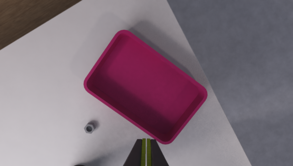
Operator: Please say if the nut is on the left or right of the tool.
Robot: Left
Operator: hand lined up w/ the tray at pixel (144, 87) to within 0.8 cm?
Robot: No
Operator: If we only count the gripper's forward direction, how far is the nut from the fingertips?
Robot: 33 cm
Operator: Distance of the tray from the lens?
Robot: 44 cm
